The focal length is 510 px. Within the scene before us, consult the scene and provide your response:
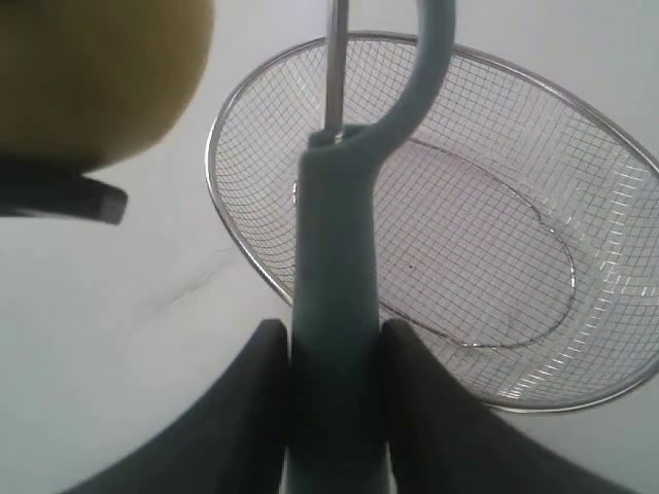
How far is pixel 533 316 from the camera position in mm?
324

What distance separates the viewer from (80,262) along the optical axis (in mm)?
399

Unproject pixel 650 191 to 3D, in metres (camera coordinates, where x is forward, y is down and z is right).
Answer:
(0.308, -0.019, 0.193)

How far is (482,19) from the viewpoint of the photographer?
46.1cm

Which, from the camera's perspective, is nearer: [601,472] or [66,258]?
[601,472]

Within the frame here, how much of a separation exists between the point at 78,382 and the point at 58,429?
0.102 ft

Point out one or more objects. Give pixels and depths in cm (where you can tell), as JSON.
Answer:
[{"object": "peeler", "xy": [335, 298], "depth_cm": 10.2}, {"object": "wire basket", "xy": [252, 256]}]

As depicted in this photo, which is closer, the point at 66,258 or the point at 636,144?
the point at 636,144

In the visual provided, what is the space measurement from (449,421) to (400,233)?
0.292 m

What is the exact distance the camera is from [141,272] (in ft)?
1.267

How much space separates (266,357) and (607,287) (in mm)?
293

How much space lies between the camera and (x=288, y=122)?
1.287ft

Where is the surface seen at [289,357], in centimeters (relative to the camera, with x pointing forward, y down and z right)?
(10.4, 2.7, -0.8)

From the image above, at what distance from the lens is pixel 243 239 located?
322 millimetres

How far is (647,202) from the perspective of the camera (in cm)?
30.9

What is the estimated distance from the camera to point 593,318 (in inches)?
12.34

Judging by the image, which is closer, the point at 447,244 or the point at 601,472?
the point at 601,472

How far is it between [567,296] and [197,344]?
24.8cm
